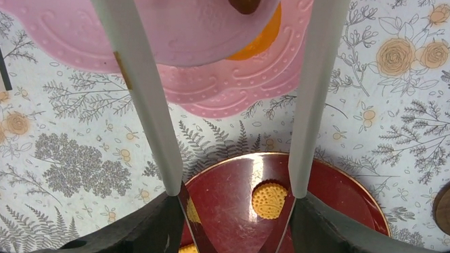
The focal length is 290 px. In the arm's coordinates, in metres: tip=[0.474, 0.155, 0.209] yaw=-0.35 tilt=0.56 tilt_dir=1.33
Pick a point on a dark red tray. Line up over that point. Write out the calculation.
Dark red tray: pixel (221, 186)
Going straight down, the gripper lands at: (250, 114)
Error right in the picture ≈ -0.035 m
Error up in the picture ≈ -0.091 m
Picture right, in the arm's axes = (cos(yaw), sin(yaw)) = (cos(-0.35), sin(-0.35)) = (0.939, -0.343)
Picture up, in the arm's axes = (-sin(yaw), cos(yaw)) = (0.343, 0.939)
Move = error right · picture right + error up · picture up = -0.035 · (0.939, -0.343) + (-0.091) · (0.343, 0.939) = (-0.064, -0.073) m
New position = tip + move = (0.474, 0.155) + (-0.064, -0.073) = (0.410, 0.082) m
Distance to move = √((-0.064)² + (-0.073)²) = 0.097 m
Lined up already (within 0.02 m)? 0.097 ≥ 0.02, so no
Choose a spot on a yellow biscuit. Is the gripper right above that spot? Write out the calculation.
Yellow biscuit: pixel (269, 194)
Going straight down, the gripper lands at: (250, 114)
Error right in the picture ≈ 0.025 m
Error up in the picture ≈ -0.096 m
Picture right, in the arm's axes = (cos(yaw), sin(yaw)) = (cos(-0.35), sin(-0.35)) = (0.939, -0.343)
Picture up, in the arm's axes = (-sin(yaw), cos(yaw)) = (0.343, 0.939)
Move = error right · picture right + error up · picture up = 0.025 · (0.939, -0.343) + (-0.096) · (0.343, 0.939) = (-0.009, -0.099) m
New position = tip + move = (0.474, 0.155) + (-0.009, -0.099) = (0.465, 0.056) m
Distance to move = √((-0.009)² + (-0.099)²) = 0.099 m
Lined up (within 0.02 m)? 0.099 ≥ 0.02, so no
